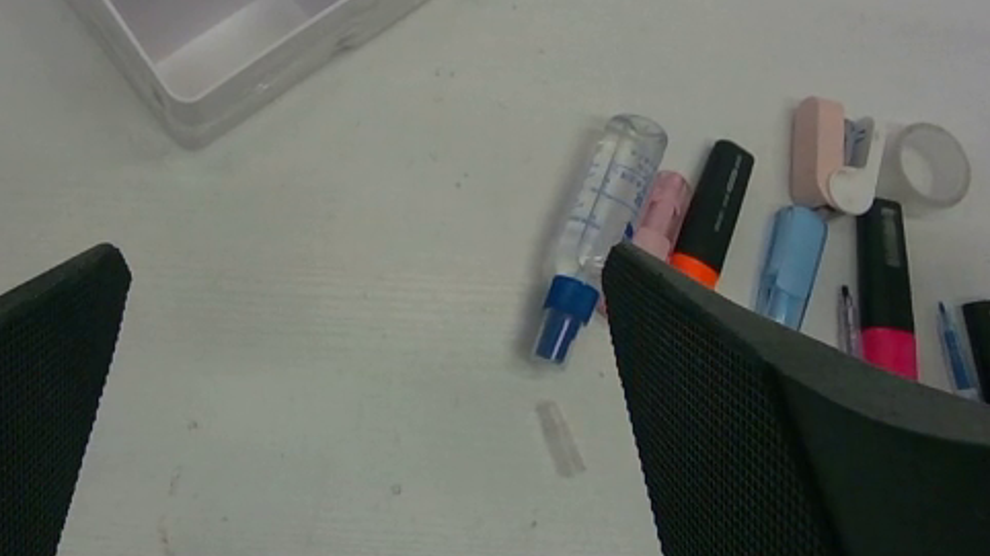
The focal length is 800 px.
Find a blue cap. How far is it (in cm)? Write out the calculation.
Position in the image: (572, 300)
Edge pixels: (542, 357), (580, 282)
Apparent size = sqrt((580 - 542)^2 + (357 - 282)^2) = 84 px
Actual size: about 3.9 cm
Distance from the camera = focal length * actual size / apparent size = 800 * 3.9 / 84 = 37.1 cm
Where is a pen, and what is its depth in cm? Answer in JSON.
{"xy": [958, 364], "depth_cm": 42.8}
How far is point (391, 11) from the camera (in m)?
0.388
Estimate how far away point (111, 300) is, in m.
0.144
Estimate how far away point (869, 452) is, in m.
0.068
